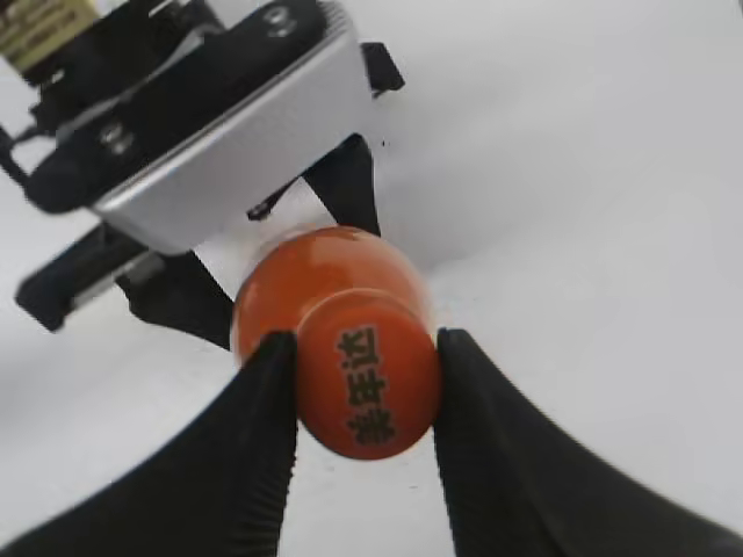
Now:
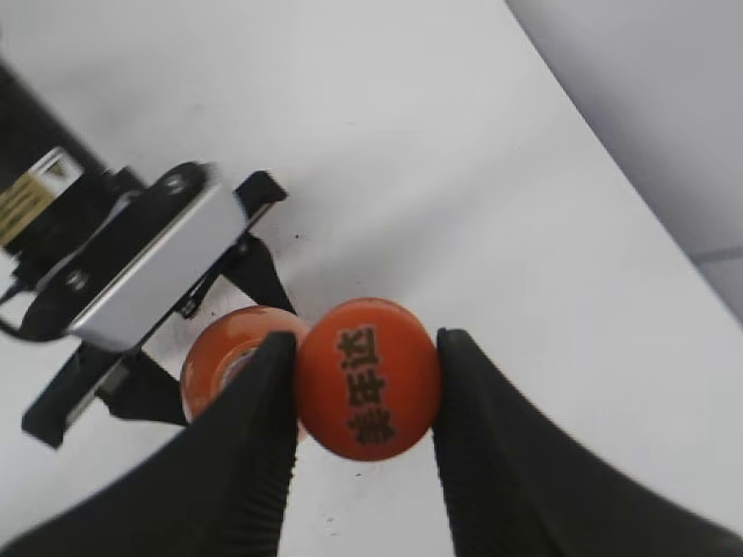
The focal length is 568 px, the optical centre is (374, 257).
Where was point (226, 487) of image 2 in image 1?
on the gripper
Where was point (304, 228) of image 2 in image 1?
[394, 133]
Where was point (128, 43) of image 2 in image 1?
out of view
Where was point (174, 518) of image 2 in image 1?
on the gripper
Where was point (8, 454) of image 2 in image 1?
[1, 321]
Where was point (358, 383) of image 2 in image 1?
moved
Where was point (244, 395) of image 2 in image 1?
on the gripper
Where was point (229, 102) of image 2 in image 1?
out of view
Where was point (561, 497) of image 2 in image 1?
on the gripper
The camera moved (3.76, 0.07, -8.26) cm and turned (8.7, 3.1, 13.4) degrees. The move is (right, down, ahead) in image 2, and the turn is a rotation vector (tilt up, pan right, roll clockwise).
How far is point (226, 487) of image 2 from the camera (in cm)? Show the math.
Match in image 1: it moves with the camera, so can't triangulate
Estimated depth ≈ 6.7 cm
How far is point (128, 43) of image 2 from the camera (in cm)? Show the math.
Match in image 1: out of view, so can't triangulate
Estimated depth ≈ 42.0 cm
